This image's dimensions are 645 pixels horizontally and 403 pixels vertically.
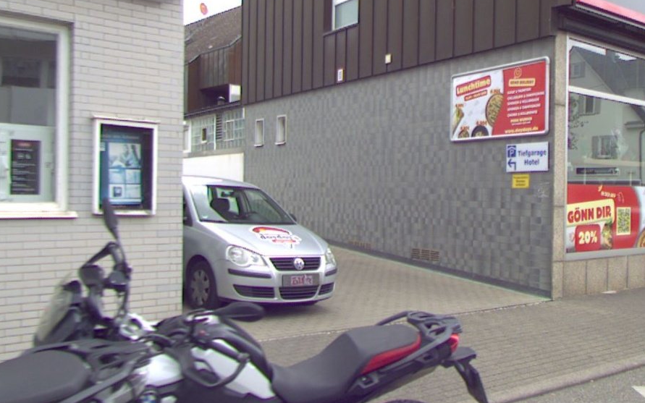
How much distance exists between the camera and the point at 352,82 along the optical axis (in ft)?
47.4

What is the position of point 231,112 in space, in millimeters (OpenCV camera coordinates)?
(-2497, -2359, 19920)

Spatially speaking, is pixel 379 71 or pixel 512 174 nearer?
pixel 512 174

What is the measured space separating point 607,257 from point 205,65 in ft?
98.1

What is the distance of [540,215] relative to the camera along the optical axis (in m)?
10.3

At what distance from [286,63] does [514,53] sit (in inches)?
275

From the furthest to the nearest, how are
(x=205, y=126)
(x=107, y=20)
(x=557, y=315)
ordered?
(x=205, y=126) → (x=557, y=315) → (x=107, y=20)

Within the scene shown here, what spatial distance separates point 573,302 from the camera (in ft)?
31.6

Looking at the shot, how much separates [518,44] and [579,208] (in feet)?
8.31

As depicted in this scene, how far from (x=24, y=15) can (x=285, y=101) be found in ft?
36.9

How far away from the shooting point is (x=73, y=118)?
5.91 m

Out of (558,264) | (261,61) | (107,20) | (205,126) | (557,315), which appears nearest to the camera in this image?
(107,20)

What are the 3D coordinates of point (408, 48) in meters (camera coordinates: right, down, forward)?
(1.56, -2.64, 12.78)

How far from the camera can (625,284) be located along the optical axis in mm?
11269

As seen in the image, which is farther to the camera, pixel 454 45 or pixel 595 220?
pixel 454 45

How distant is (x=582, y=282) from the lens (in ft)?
34.5

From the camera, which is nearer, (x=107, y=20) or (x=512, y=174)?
(x=107, y=20)

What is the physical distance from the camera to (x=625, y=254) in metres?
11.3

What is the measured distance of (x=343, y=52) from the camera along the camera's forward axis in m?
14.6

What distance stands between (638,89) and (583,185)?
14.6 feet

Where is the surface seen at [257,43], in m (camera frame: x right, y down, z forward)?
(-1.60, -3.81, 17.97)

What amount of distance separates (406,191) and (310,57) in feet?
14.3

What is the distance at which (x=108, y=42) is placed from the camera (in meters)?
6.02
